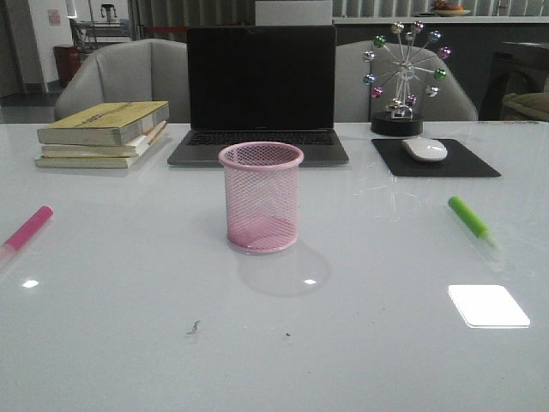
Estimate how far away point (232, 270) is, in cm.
42.7
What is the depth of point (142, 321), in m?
0.36
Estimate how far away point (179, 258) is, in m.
0.45
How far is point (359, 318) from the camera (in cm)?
35.8
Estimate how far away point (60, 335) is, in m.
0.34
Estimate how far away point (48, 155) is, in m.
0.70
